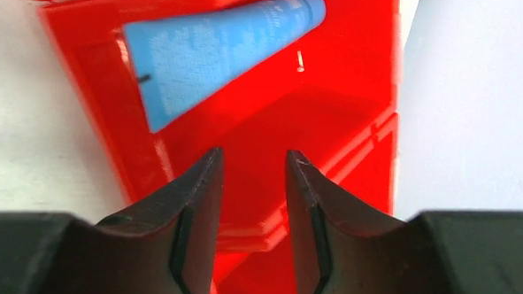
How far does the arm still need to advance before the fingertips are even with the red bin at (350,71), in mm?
97

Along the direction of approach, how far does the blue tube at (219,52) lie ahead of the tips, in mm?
47

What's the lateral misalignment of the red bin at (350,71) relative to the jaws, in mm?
66 right

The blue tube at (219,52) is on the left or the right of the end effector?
left

